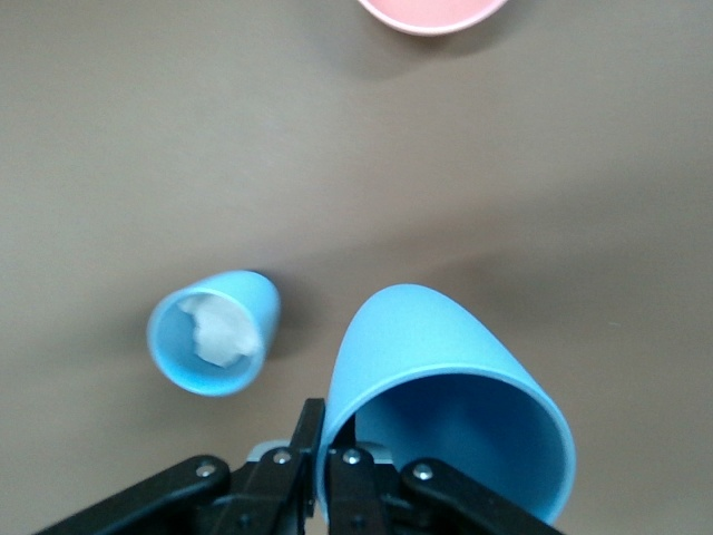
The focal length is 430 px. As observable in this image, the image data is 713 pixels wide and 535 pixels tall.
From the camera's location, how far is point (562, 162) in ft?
1.173

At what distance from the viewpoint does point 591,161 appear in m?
0.356

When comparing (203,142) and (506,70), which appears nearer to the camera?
(506,70)

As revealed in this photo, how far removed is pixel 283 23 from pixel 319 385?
0.319 meters

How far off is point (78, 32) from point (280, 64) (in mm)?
170

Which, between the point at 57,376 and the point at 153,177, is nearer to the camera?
the point at 153,177

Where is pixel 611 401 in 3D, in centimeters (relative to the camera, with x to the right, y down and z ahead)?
(23.8, 12.5, 40.4)

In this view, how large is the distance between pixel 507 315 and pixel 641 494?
0.774 ft

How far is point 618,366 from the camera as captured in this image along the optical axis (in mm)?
396

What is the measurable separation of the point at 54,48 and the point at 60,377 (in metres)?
0.306

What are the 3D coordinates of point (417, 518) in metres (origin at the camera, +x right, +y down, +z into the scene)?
(0.014, 0.062, 0.106)

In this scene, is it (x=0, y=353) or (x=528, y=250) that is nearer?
(x=528, y=250)

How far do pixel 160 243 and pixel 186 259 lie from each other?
27 millimetres

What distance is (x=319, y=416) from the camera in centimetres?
14.4

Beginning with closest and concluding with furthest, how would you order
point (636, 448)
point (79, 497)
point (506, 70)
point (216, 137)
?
point (506, 70)
point (216, 137)
point (636, 448)
point (79, 497)

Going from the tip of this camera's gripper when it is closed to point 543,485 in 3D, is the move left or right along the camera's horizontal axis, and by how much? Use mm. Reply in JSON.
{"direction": "right", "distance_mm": 72}

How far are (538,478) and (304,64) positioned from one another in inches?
13.08

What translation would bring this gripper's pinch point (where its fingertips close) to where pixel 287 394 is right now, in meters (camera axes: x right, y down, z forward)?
(-0.059, 0.062, 0.257)

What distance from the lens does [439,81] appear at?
0.349m

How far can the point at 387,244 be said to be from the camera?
0.382 meters

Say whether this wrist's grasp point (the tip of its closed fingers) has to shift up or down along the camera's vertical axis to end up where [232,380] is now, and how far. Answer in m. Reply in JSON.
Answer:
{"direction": "down", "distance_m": 0.027}

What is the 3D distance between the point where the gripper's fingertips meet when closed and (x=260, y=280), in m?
0.229

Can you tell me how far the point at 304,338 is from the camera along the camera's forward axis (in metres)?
0.407

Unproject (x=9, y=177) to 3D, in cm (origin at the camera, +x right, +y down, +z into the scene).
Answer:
(-31.5, -8.2, 38.5)

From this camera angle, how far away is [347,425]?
0.450ft

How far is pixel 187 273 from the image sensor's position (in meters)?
0.398

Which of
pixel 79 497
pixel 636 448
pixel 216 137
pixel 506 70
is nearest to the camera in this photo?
pixel 506 70
